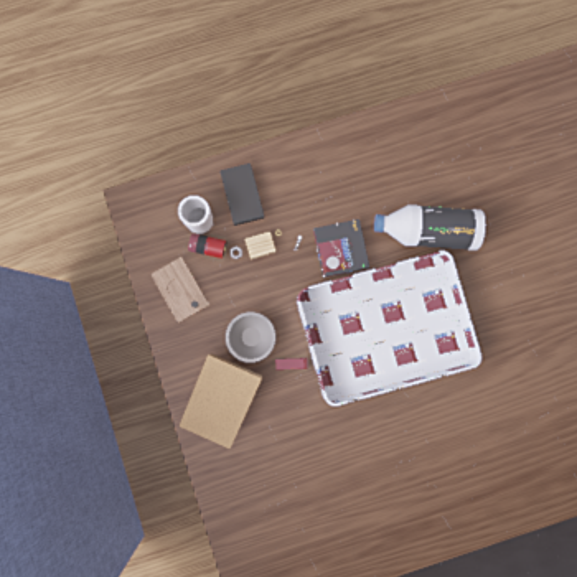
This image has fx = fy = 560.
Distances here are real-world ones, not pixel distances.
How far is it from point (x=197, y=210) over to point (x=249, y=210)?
10 centimetres
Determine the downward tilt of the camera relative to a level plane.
85°
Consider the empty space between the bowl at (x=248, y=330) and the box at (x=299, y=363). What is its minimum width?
2 centimetres
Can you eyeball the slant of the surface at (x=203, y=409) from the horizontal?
23°
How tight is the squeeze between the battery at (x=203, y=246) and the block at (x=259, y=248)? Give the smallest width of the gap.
3 centimetres
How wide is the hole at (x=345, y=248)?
3 centimetres
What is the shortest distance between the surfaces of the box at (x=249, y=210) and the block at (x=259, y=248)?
3 centimetres
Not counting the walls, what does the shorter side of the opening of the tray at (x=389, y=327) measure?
20 centimetres
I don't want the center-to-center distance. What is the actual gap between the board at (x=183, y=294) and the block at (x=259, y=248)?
10 centimetres
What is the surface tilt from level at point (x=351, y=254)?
6°
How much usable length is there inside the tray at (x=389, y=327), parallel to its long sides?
27 centimetres
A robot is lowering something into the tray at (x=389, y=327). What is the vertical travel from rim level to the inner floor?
4 centimetres
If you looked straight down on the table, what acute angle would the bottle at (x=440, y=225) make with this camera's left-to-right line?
4°
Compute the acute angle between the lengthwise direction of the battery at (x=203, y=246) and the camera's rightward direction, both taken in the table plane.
12°
